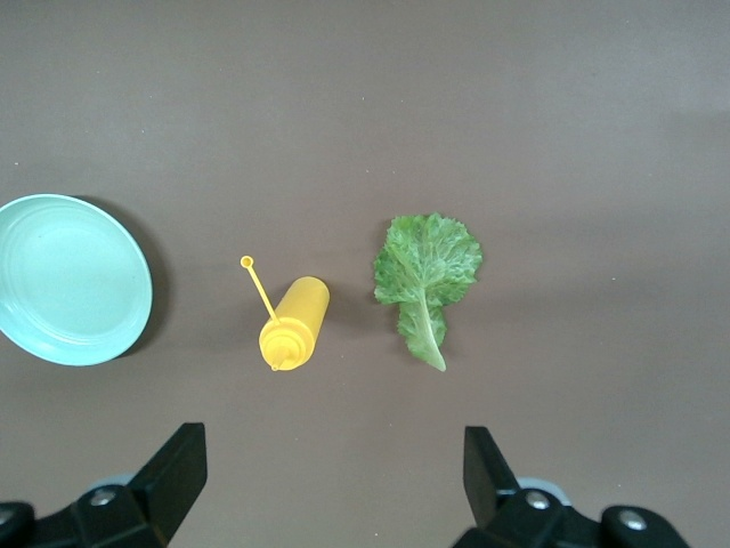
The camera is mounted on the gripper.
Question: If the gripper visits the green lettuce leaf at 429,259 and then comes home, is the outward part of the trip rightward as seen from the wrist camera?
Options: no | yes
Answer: yes

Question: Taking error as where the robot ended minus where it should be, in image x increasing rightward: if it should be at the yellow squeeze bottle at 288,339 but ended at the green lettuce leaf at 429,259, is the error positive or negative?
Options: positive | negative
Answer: positive

